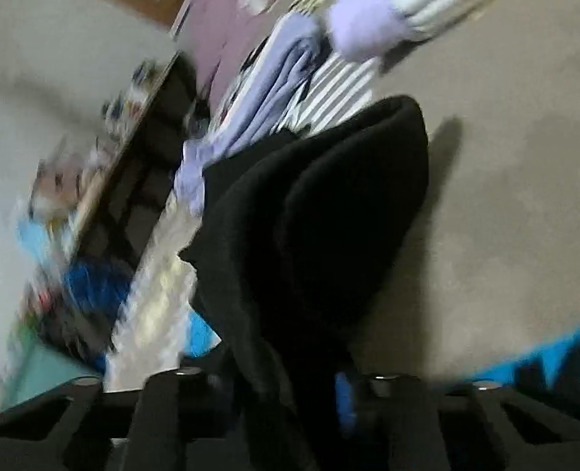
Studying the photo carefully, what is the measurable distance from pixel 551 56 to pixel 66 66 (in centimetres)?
227.0

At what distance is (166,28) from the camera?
177.6 centimetres

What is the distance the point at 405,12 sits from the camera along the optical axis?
22.0cm

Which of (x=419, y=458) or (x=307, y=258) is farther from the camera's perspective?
(x=307, y=258)

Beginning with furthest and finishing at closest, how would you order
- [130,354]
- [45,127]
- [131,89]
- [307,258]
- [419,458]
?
[45,127] > [131,89] > [130,354] > [307,258] > [419,458]

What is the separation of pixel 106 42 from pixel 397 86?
6.481ft

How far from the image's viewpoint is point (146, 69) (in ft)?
6.06

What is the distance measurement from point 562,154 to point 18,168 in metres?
2.20

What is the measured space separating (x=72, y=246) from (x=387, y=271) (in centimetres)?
141.0

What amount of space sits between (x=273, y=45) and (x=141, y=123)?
123.9cm

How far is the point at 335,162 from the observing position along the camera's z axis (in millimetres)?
135

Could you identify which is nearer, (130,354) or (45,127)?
(130,354)

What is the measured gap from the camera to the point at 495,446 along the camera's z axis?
0.07 meters

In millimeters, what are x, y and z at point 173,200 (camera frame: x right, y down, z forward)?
(-253, -77, 994)

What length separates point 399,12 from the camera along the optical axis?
0.731ft

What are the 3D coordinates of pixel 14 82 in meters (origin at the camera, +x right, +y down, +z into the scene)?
(-1.422, -0.801, 2.037)

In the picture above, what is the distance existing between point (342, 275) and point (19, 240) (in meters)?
1.88

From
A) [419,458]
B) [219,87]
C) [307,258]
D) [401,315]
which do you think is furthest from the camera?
[219,87]

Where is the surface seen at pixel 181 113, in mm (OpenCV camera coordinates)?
(-501, -568, 2083)

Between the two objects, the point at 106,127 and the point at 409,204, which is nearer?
the point at 409,204

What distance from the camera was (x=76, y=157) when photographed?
80.31 inches

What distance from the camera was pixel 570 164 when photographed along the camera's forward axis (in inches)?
4.69

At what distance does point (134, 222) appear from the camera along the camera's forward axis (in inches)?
82.68
